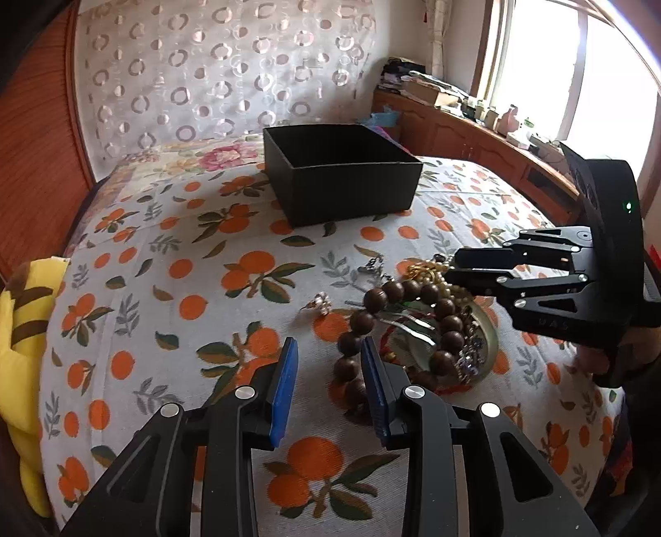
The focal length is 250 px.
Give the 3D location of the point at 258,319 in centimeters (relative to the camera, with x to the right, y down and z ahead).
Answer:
(-4.5, 2.4, 15.5)

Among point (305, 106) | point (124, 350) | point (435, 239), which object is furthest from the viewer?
point (305, 106)

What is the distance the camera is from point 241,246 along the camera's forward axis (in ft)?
0.644

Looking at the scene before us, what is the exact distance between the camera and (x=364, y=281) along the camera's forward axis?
7.23 inches

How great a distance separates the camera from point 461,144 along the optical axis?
126.3cm

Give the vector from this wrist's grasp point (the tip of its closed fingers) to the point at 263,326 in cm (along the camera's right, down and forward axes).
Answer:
(-4.1, -0.7, 2.1)

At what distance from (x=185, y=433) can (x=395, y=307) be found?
0.433 ft

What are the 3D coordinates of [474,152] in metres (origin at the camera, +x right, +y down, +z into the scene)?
(0.862, -0.771, 1.198)

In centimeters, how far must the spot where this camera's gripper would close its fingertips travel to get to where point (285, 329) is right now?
3.5

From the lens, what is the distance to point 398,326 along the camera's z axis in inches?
5.76

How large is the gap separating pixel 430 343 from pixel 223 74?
2.088 m

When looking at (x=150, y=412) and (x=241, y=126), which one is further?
(x=241, y=126)

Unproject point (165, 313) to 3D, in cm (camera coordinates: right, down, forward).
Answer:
(-11.4, 2.2, 14.8)

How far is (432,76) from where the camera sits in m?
1.383

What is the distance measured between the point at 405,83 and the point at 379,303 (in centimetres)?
215.6

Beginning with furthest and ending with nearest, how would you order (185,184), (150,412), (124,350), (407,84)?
(407,84) → (185,184) → (124,350) → (150,412)

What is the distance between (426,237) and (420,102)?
5.974 feet

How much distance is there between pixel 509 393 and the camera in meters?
0.130

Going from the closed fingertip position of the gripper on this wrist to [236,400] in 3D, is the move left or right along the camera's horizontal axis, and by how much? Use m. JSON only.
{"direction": "left", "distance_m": 0.030}

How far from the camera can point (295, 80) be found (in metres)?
1.521

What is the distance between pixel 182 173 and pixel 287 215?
91.4 centimetres

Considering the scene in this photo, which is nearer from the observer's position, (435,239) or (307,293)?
(307,293)

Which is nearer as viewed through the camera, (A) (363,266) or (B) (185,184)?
(A) (363,266)

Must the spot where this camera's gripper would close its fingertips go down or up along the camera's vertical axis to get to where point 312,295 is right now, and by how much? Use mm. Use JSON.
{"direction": "up", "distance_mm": 25}

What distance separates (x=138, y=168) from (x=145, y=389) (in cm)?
116.0

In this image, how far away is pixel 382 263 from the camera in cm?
19.7

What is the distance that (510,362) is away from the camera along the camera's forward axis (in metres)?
0.145
